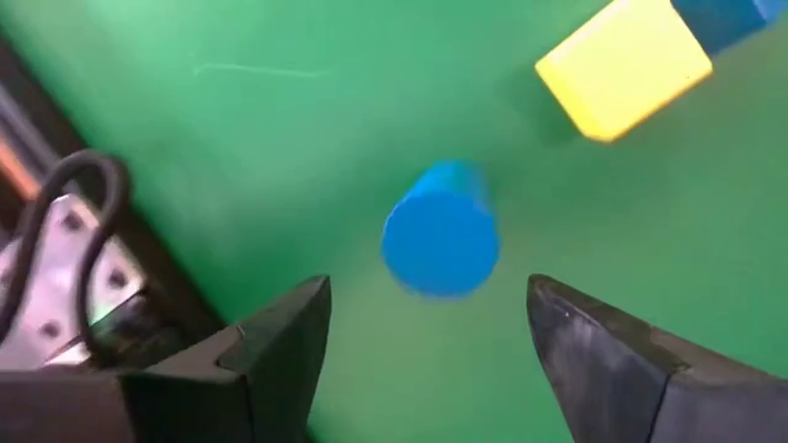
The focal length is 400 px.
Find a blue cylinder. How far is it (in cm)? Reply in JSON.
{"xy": [441, 244], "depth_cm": 9.6}
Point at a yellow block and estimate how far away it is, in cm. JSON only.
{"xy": [631, 60], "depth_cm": 10.4}
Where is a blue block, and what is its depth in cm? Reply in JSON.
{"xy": [723, 20], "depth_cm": 11.4}
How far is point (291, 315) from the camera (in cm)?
7.8
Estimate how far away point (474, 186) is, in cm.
11.3
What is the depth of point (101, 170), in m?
0.175
